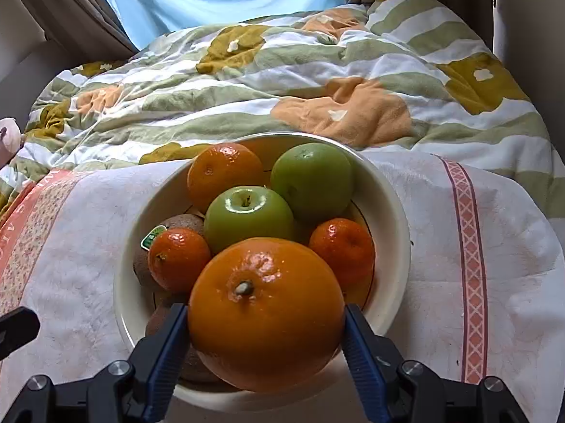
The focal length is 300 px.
* **the large orange at column 267, row 301 measured width:** 5.5 cm.
